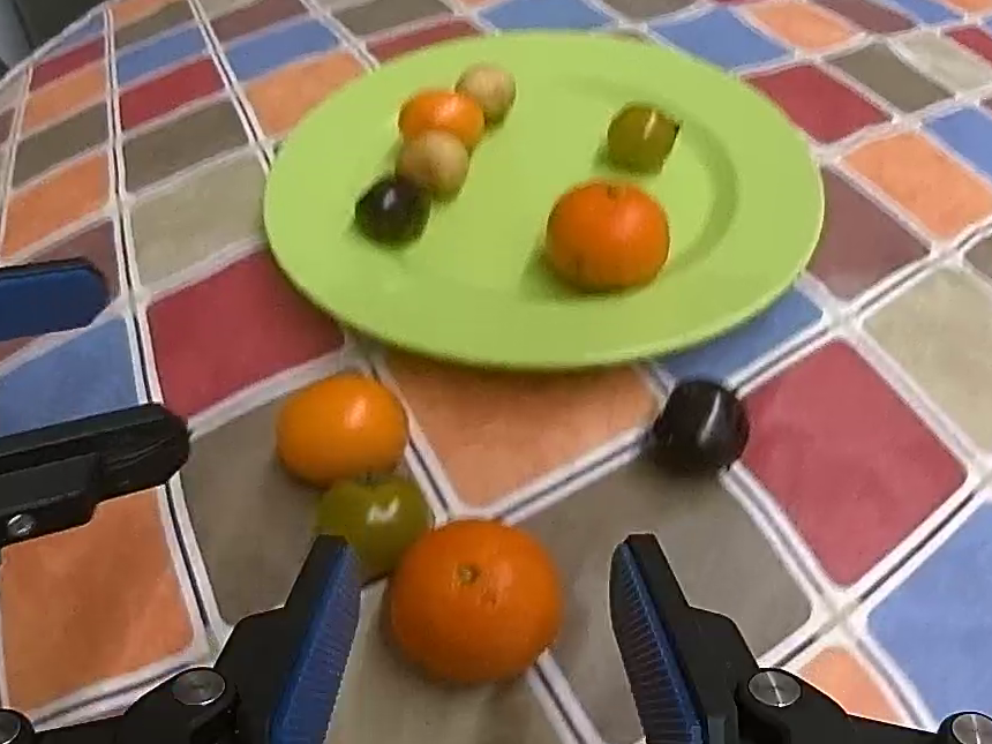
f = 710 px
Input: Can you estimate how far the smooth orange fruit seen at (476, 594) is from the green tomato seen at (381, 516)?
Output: Roughly 3.6 cm.
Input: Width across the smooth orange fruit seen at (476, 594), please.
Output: Approximately 3.9 cm.
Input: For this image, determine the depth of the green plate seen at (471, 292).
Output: I'd estimate 23.4 cm.
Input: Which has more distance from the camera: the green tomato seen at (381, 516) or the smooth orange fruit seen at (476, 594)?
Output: The green tomato is deeper.
